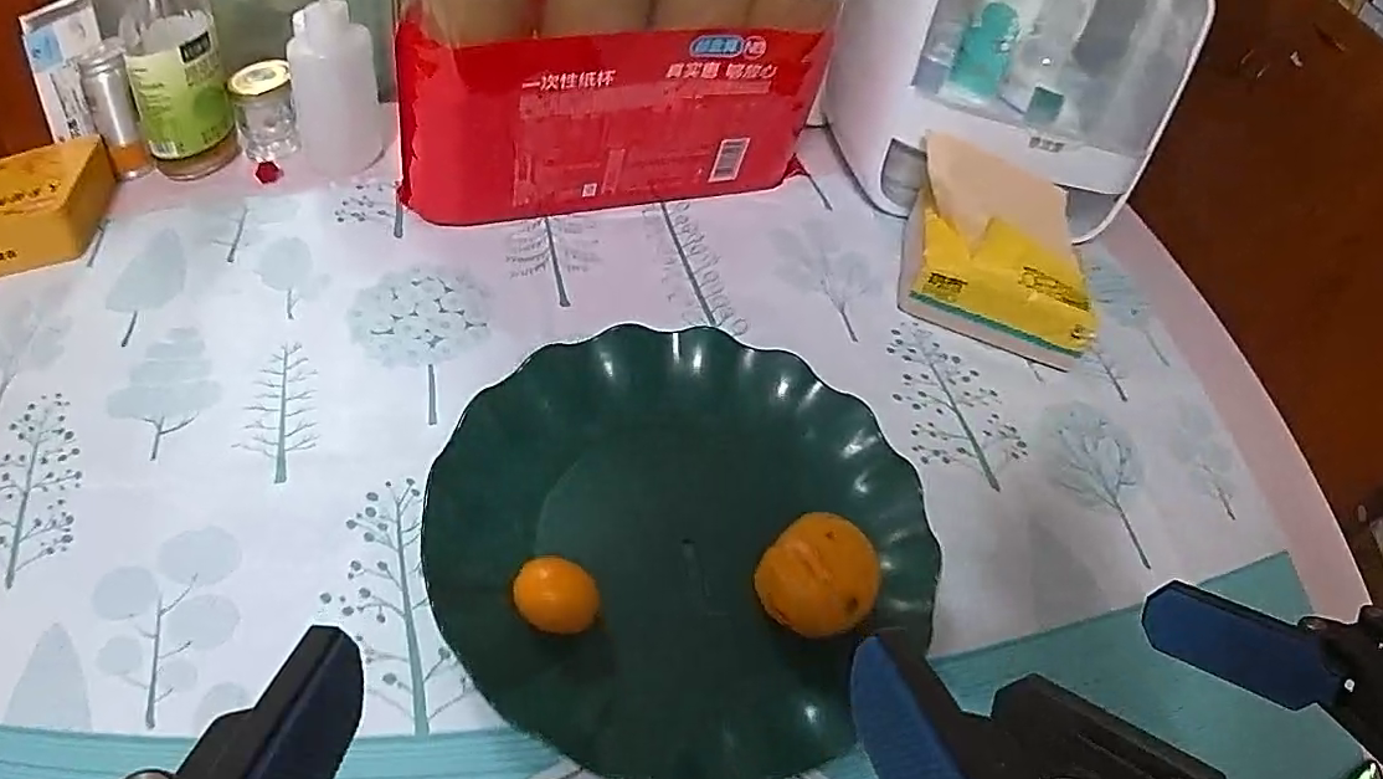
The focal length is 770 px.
The yellow tissue pack, compared to the dark green scalloped plate at (666, 406), appears on the right side in the image.
the depth move for the white storage box at (1038, 34) to reach the larger orange at (817, 574), relative to the camera, is closer
If the yellow box at (8, 214) were picked up and set down at the yellow tissue pack, it would have traveled across the image to the right.
